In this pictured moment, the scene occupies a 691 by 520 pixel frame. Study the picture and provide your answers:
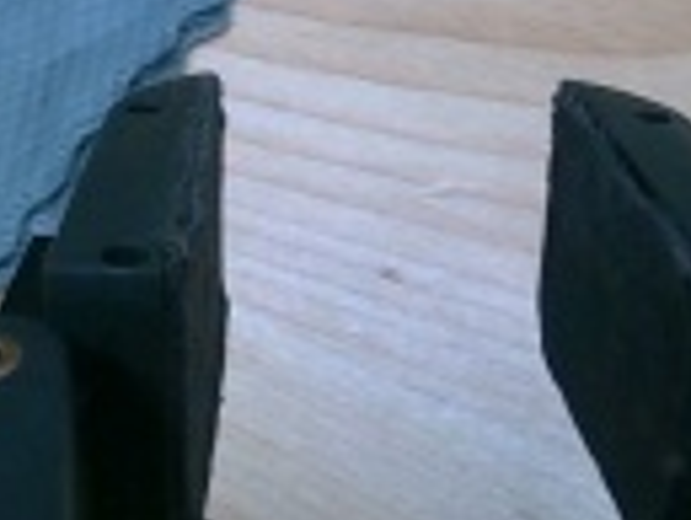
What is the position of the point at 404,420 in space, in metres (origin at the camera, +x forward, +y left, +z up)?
(0.153, -0.007, -0.020)

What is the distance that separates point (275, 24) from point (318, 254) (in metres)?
0.045

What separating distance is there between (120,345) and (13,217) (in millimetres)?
101

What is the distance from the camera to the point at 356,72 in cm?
18.3

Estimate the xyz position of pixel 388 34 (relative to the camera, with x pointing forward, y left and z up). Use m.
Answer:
(0.186, -0.007, 0.037)

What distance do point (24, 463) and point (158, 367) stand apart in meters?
0.014

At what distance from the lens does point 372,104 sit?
0.179m

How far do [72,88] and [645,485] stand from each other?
126mm

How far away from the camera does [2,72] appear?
18.6cm

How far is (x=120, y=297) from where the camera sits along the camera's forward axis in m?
0.074

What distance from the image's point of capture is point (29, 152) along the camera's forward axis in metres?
0.176

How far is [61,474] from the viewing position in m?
0.063

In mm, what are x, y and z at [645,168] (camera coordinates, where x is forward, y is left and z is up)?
(83, -21, 7)

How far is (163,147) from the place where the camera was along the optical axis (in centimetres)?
8.8

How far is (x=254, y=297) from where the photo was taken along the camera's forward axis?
0.538 ft

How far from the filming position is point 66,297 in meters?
0.075
